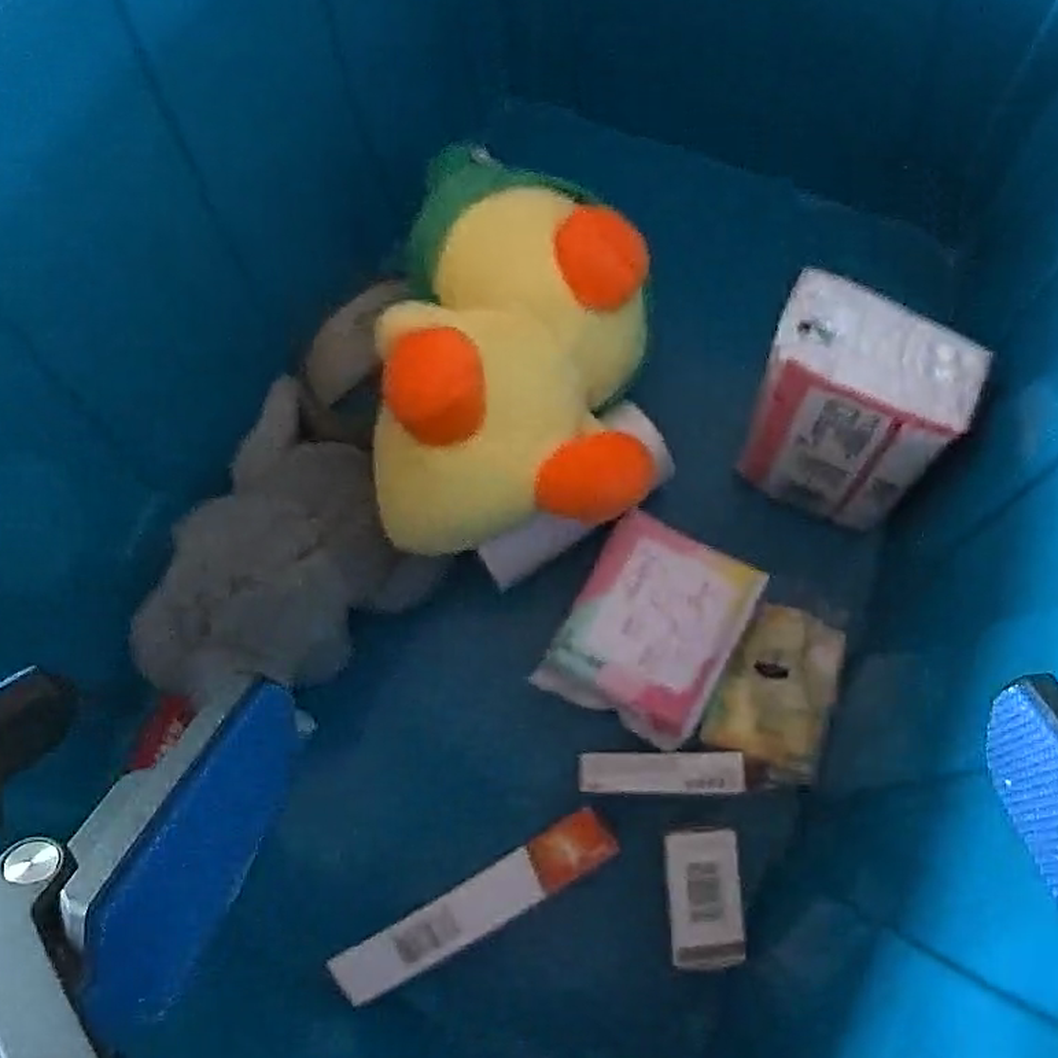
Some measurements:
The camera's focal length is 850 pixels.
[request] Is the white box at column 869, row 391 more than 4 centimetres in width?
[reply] Yes
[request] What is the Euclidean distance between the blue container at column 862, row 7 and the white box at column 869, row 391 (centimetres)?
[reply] About 20.7 centimetres
